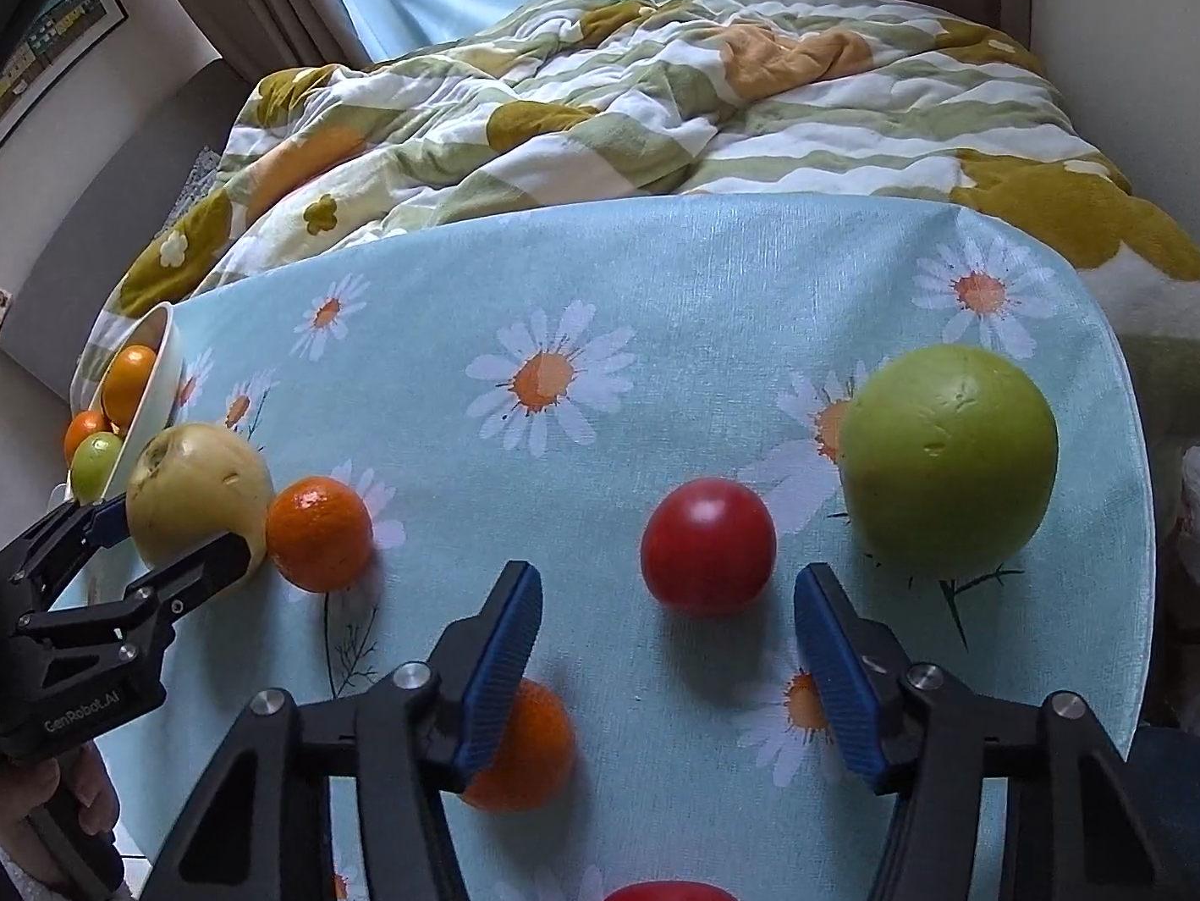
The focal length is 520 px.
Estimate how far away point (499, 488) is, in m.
0.15
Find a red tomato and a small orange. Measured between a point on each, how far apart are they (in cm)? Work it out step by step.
Red tomato: pixel (707, 550), depth ≈ 11.0 cm
Small orange: pixel (533, 765), depth ≈ 9.4 cm
Gap across the image ≈ 6.0 cm
Depth gap = 11.0 − 9.4 = 1.6 cm
Distance = √(gap across the image² + depth gap²) = √(6.0² + 1.6²) = 6.2 cm
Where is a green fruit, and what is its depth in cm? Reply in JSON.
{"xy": [947, 450], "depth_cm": 8.5}
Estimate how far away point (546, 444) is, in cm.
15.8
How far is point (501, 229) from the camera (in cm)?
21.4
